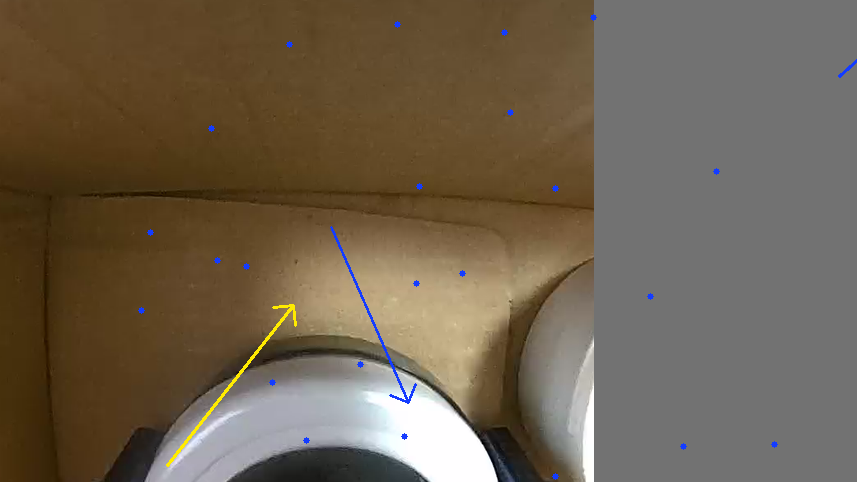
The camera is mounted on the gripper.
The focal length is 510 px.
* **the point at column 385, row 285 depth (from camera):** 11.7 cm
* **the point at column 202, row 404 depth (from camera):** 8.5 cm
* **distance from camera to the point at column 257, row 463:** 7.8 cm
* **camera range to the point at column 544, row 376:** 9.9 cm
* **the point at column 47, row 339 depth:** 12.1 cm
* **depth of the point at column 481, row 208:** 11.7 cm
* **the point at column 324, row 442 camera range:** 7.8 cm
